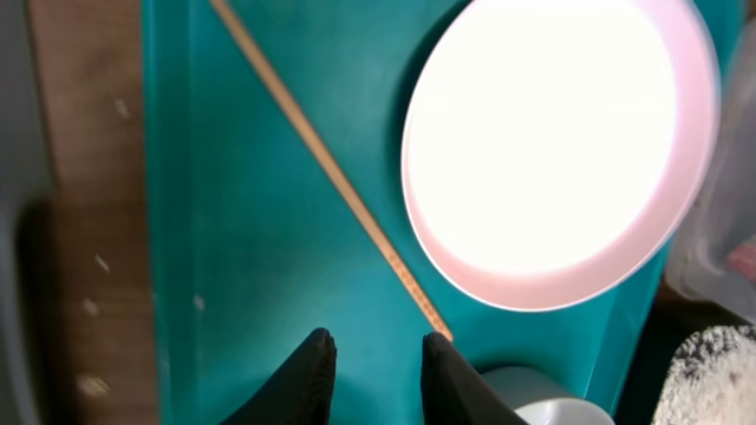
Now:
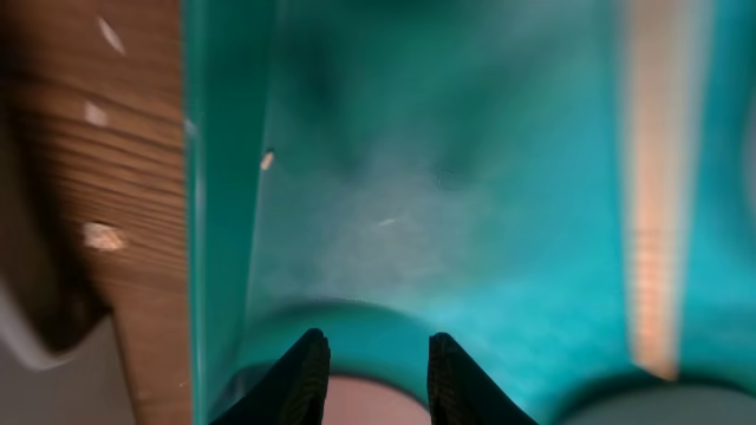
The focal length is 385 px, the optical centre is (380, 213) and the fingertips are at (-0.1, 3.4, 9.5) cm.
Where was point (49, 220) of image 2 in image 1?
[52, 386]
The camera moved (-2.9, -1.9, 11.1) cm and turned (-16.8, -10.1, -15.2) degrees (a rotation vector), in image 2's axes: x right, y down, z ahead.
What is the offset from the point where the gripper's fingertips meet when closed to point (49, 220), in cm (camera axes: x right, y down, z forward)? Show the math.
Same point in image 1: (52, 386)
Lens distortion: small
Without the rotation = (52, 386) rotated by (16.8, 10.1, 15.2) degrees = (153, 185)
Shift in x = 153 - 49 = 104 px
Pixels from centre = 153 - 380 = -227 px
Depth = (focal length · move right - pixels from centre · move ahead) / shift = (385 · (-2.9) - (-227) · 11.1) / 104 = (-1116.5 - (-2519.7)) / 104 = 1403.2 / 104 = 13.5 cm
Right of the camera ≈ -11.8 cm
Down from the camera ≈ 0.2 cm
From the fingertips = (right, down, depth) - fingertips = (-11.8, 0.2, 13.5) - (-0.1, 3.4, 9.5) = (-11.7, -3.2, 4.0) cm
If I closed now, would that point be between the fingertips? no
